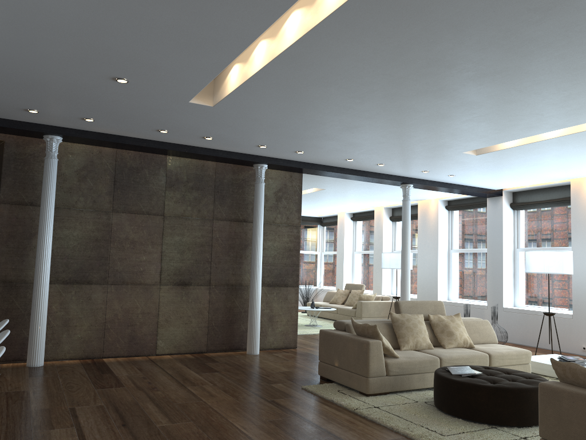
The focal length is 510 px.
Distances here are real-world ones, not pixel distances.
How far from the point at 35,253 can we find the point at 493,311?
25.4ft

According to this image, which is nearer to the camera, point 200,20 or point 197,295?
point 200,20

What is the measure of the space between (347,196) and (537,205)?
158 inches

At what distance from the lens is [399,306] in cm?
641

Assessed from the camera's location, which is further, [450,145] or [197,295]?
[197,295]

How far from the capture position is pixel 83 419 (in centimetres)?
426

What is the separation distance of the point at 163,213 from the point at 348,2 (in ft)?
16.2

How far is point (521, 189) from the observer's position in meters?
9.98

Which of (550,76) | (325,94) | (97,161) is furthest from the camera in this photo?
(97,161)

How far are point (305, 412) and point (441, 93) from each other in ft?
10.6

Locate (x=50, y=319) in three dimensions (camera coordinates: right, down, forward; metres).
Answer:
(-3.17, 1.30, 6.63)

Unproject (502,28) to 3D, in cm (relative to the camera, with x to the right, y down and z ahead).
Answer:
(144, -131, 348)

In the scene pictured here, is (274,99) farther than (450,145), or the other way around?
(450,145)

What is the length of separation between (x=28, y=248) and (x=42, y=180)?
2.98 feet

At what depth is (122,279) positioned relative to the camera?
7088 millimetres

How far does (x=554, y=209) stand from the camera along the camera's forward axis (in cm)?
962

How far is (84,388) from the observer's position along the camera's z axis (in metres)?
5.26

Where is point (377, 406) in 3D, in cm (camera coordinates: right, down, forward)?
(82, 179, 488)

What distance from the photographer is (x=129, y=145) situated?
688cm

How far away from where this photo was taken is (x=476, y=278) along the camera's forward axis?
36.3 ft

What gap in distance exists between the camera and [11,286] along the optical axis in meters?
6.45

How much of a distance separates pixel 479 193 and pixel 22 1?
8.67m

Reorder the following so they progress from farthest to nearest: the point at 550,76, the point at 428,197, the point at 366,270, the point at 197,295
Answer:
the point at 366,270 → the point at 428,197 → the point at 197,295 → the point at 550,76
